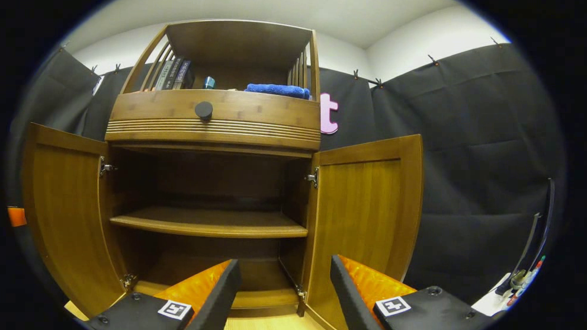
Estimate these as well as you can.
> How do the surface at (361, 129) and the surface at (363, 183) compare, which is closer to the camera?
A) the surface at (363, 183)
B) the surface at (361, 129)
A
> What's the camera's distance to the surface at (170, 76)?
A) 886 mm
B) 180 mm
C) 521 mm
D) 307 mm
C
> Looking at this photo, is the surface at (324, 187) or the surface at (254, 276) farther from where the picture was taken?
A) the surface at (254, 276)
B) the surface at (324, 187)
A
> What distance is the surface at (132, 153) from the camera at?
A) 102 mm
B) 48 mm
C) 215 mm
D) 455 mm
D
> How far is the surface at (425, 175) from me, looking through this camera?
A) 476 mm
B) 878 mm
B
